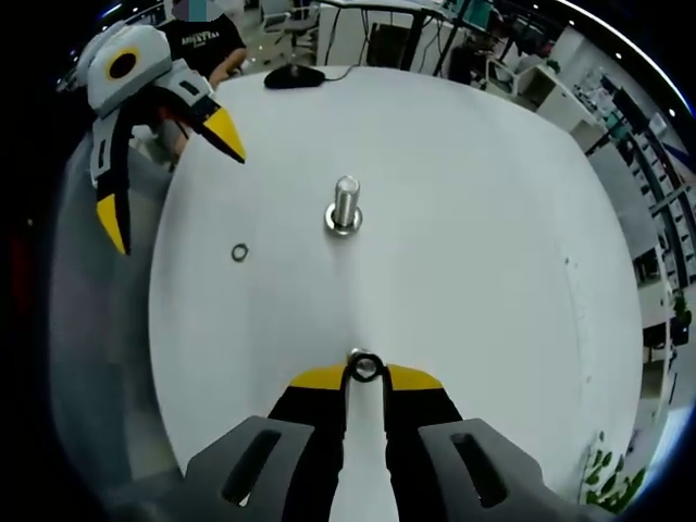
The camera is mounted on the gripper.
From where the picture was taken, the spot at (456,378) is about 190 mm away.
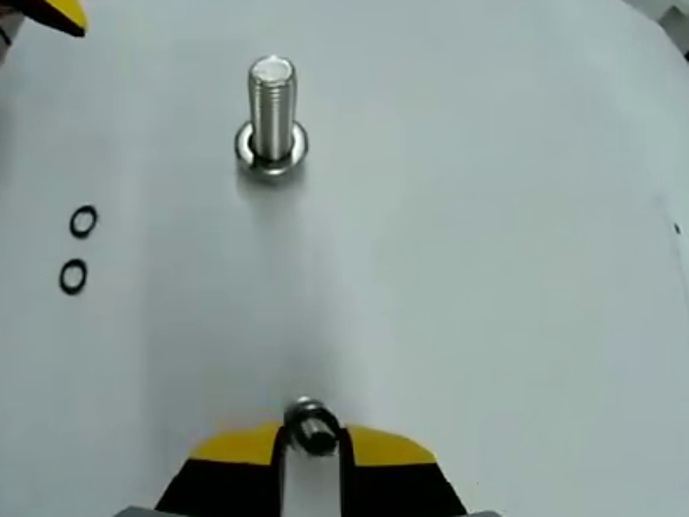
From where the picture was taken, the spot at (77,53) is about 190 mm away.
